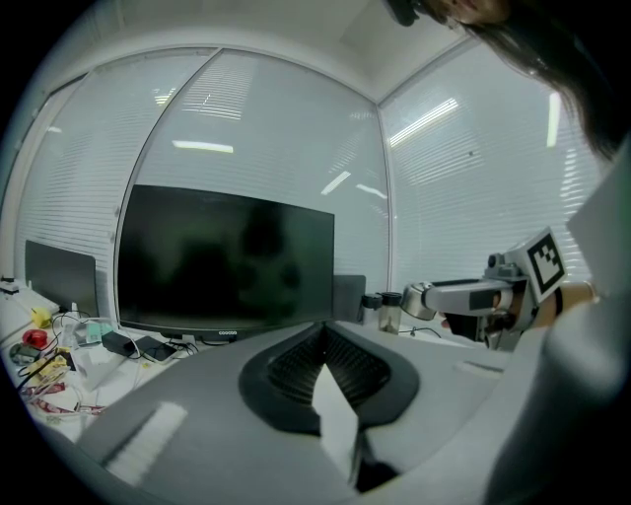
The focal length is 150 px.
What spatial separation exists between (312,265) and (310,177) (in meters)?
0.410

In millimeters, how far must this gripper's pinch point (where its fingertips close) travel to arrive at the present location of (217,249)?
330

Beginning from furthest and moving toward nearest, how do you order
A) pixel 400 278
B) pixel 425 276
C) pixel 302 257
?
pixel 400 278
pixel 425 276
pixel 302 257

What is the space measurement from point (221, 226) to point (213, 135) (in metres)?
0.454

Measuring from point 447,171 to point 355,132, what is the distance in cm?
57.1

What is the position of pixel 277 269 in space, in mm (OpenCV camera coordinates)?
(-105, 53, 387)

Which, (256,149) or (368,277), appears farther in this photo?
(368,277)

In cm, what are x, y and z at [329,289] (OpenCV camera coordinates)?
(4.1, 12.5, 45.8)

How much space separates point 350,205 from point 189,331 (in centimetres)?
76.6

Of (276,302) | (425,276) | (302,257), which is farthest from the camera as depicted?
(425,276)

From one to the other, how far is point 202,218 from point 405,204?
906 mm

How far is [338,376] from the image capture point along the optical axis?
0.086m

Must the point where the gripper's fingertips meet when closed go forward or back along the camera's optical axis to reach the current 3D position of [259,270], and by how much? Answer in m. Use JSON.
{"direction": "forward", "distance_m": 0.255}

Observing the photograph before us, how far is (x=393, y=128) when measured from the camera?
78.1cm

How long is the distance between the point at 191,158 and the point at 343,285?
785mm

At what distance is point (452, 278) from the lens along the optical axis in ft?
1.630

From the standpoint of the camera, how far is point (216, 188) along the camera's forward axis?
0.451 meters

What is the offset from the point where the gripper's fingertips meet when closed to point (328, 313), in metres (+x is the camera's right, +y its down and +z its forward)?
(0.030, 0.148, 0.339)

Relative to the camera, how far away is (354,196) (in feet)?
2.351

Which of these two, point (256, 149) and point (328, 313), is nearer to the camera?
point (328, 313)

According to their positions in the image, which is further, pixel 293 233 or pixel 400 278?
pixel 400 278

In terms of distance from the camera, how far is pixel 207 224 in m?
0.311

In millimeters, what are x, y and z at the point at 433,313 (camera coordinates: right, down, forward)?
(139, 76, 143)

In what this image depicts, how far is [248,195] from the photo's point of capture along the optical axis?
0.502 metres

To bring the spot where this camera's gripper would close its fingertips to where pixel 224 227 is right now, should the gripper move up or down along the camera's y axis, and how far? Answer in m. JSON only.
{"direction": "up", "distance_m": 0.109}

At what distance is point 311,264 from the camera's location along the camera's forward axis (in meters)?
0.435

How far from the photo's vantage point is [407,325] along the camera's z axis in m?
0.633
